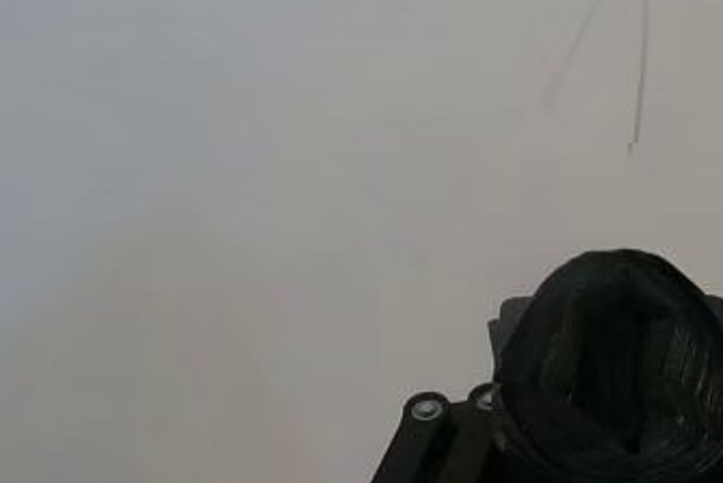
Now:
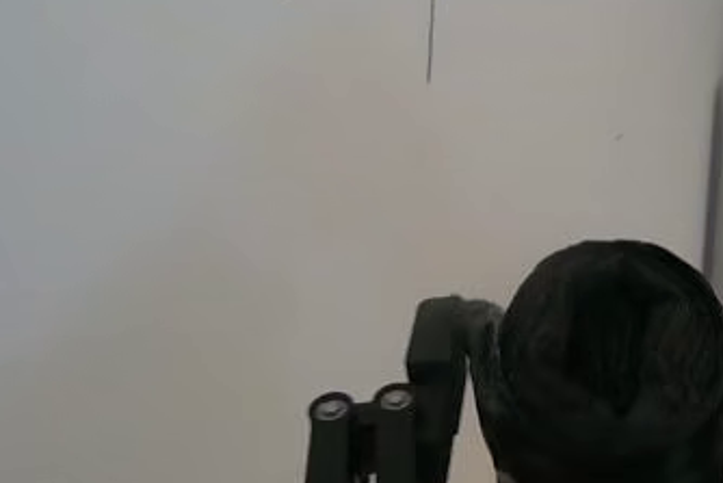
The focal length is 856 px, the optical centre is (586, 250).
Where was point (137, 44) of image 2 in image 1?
[460, 138]
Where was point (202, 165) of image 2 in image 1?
[489, 218]
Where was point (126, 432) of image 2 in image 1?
hidden
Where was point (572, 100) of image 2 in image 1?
out of view
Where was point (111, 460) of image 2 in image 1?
hidden
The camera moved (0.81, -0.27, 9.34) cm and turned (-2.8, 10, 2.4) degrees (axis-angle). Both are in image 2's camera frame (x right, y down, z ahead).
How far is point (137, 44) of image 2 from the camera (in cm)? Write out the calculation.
Same point in image 1: (460, 138)
Lens distortion: small
Without the rotation = (460, 138) rotated by (2.8, -10, -2.4) degrees = (294, 98)
Disparity in x = 294 - 137 = 157 px
Pixels from centre = 294 - 586 = -292 px
Depth = (focal length * move right - pixels from centre * move ahead) / disparity = (856 * 0.81 - (-292) * 9.34) / 157 = (693.36 - (-2727.28)) / 157 = 3420.64 / 157 = 21.8 cm
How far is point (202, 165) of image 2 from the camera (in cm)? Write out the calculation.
Same point in image 1: (489, 218)
Lens distortion: small
Without the rotation = (489, 218) rotated by (2.8, -10, -2.4) degrees = (330, 181)
Disparity in x = 330 - 202 = 128 px
Pixels from centre = 330 - 586 = -256 px
Depth = (focal length * move right - pixels from centre * move ahead) / disparity = (856 * 0.81 - (-256) * 9.34) / 128 = (693.36 - (-2391.04)) / 128 = 3084.4 / 128 = 24.1 cm
